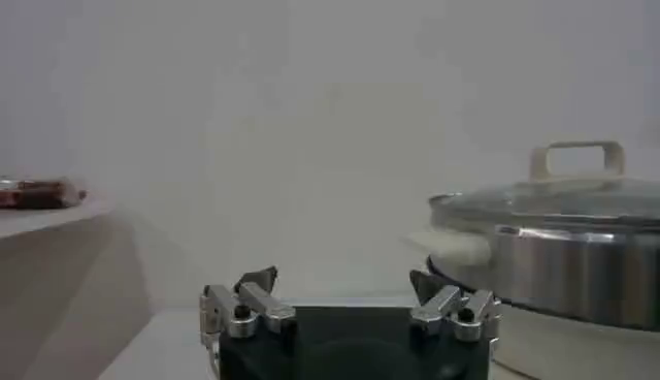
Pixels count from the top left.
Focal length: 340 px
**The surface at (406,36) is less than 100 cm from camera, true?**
yes

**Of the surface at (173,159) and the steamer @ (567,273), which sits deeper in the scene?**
the surface at (173,159)

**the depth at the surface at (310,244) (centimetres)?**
~66.9 cm

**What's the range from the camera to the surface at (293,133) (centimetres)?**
~65.9 cm

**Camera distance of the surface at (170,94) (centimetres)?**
~63.2 cm

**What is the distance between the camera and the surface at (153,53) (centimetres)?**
~62.4 cm

